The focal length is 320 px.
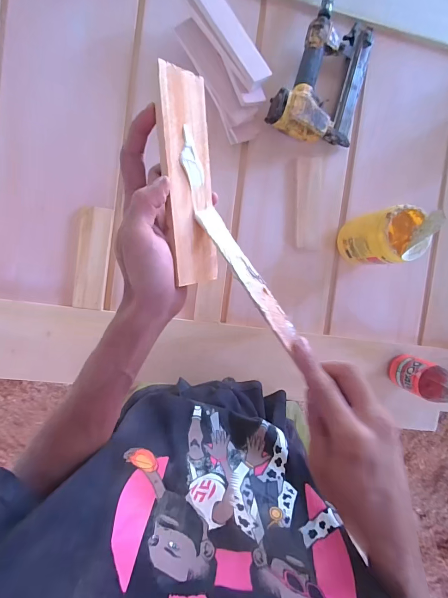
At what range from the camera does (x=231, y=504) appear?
0.330 m

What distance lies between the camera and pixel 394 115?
2.131 feet

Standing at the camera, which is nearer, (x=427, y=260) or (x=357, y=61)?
(x=357, y=61)

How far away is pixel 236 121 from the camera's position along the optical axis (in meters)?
0.554

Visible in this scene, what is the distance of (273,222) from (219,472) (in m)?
0.431

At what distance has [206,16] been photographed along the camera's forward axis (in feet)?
1.711

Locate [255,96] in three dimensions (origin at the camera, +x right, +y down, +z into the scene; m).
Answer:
(0.055, -0.355, 0.553)

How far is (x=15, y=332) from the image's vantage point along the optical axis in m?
0.563

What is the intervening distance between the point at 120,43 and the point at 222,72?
0.658 ft

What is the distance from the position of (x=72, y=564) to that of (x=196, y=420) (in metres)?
0.206

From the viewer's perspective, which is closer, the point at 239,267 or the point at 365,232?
the point at 239,267

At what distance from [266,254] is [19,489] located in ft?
1.585

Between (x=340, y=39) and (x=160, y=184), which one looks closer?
(x=160, y=184)

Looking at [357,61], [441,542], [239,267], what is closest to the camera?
[239,267]

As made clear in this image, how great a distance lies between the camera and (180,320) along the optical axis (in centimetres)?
58.8

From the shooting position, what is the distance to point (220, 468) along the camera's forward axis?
37.6cm

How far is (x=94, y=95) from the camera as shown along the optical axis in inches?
22.50

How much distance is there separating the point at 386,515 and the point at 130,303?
267mm

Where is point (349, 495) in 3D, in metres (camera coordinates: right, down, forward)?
(0.101, 0.158, 0.255)

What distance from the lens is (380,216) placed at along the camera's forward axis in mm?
512

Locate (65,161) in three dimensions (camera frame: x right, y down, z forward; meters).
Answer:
(-0.285, -0.247, 0.568)

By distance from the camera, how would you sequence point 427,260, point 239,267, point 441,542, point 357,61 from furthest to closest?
point 441,542 → point 427,260 → point 357,61 → point 239,267

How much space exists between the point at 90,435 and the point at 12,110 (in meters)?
0.545
